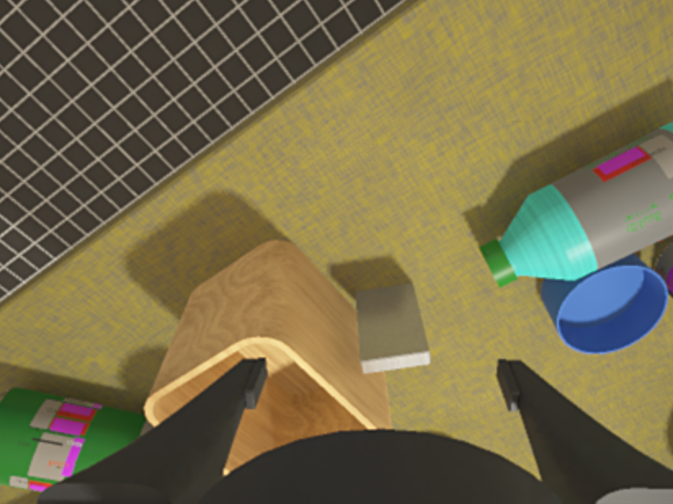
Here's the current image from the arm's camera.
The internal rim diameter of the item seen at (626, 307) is 75 millimeters.
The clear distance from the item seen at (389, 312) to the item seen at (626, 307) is 95 millimeters.
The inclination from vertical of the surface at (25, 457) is 57 degrees.
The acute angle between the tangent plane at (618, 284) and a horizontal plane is 0 degrees.
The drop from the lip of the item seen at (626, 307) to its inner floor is 27 millimeters.
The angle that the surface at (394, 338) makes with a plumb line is 0 degrees.
